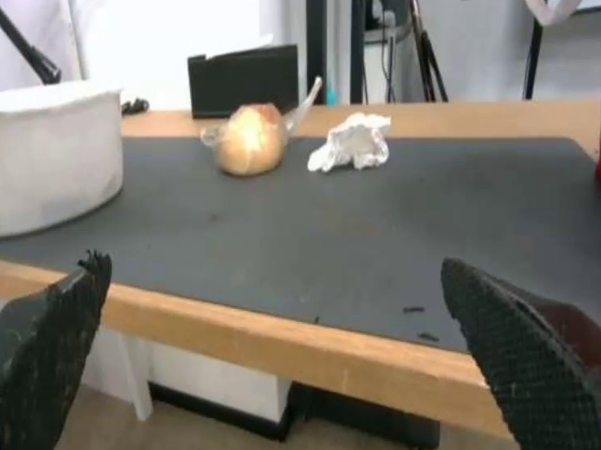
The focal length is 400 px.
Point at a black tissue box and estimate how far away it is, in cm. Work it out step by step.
Location: (226, 81)
Opposite edges: (190, 87), (297, 78)
Apparent span = √((297 − 190)² + (87 − 78)²) = 107 px
Actual span ≈ 22.9 cm
Distance = focal length × actual span ÷ apparent span = 400 × 22.9 ÷ 107 = 85.6 cm
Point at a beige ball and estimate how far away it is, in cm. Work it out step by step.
Location: (253, 140)
Opposite edges: (218, 142), (287, 137)
Apparent span = √((287 − 218)² + (142 − 137)²) = 69 px
Actual span ≈ 8.4 cm
Distance = focal length × actual span ÷ apparent span = 400 × 8.4 ÷ 69 = 48.7 cm
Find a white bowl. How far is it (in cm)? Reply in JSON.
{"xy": [19, 161], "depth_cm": 36.9}
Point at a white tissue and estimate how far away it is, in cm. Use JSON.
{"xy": [356, 140], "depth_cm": 45.5}
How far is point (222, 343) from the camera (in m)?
0.26
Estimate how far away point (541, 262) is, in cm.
27.0
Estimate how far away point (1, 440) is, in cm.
7.5
